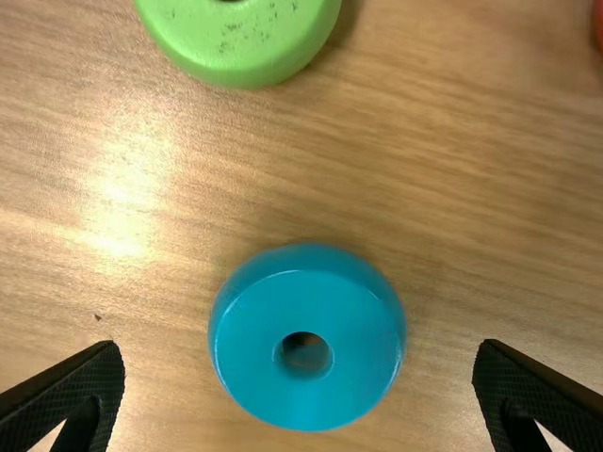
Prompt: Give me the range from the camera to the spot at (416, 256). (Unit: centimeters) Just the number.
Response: 12.0

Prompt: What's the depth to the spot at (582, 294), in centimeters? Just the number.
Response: 12.1

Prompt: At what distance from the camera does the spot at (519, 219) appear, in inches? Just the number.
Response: 4.5

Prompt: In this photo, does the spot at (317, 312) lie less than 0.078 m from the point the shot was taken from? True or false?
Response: false

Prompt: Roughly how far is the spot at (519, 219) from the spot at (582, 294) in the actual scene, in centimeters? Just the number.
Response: 3.5

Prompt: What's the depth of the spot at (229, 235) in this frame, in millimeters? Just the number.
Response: 121

